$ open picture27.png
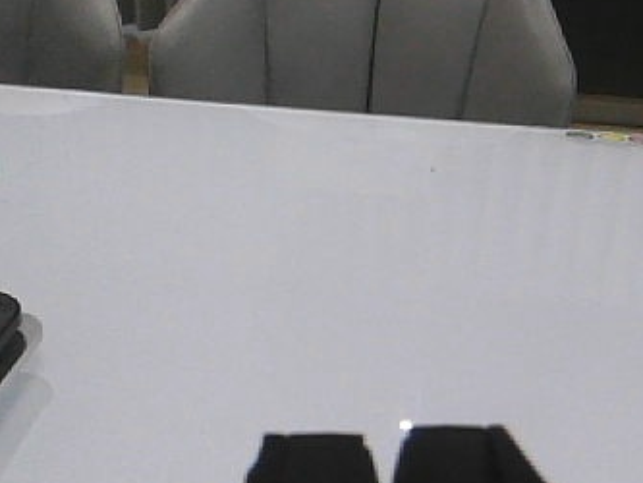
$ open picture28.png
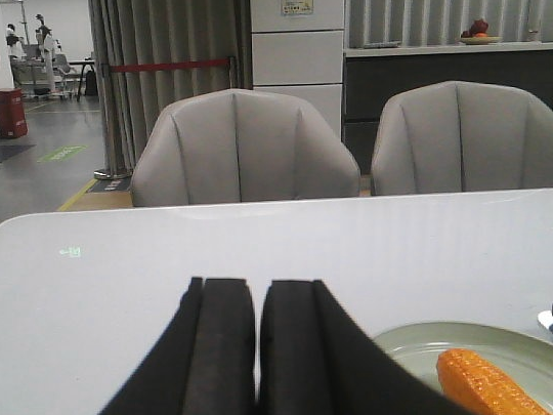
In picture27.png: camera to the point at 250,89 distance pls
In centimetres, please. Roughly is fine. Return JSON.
{"value_cm": 113}

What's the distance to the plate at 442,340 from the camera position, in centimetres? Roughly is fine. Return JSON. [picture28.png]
{"value_cm": 45}

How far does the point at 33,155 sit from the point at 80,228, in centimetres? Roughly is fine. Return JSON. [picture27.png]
{"value_cm": 14}

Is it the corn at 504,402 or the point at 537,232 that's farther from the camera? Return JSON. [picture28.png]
{"value": "point at 537,232"}

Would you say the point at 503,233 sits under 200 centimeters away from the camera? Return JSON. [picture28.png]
{"value": true}

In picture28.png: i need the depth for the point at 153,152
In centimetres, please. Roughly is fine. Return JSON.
{"value_cm": 105}

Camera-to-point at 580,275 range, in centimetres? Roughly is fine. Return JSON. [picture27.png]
{"value_cm": 60}

